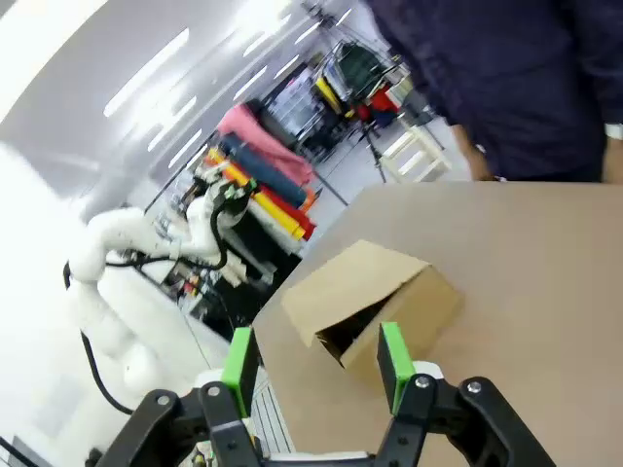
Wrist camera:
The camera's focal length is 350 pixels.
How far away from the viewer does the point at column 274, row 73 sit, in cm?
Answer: roughly 652.3 cm
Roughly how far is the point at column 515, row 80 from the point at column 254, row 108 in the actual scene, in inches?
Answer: roughly 75.3 in
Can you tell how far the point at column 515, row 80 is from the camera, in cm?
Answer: roughly 44.7 cm
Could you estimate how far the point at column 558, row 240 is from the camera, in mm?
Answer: roughly 391 mm
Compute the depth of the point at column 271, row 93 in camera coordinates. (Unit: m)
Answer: roughly 6.785 m
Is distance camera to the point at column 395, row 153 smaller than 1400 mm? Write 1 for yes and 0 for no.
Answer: 0
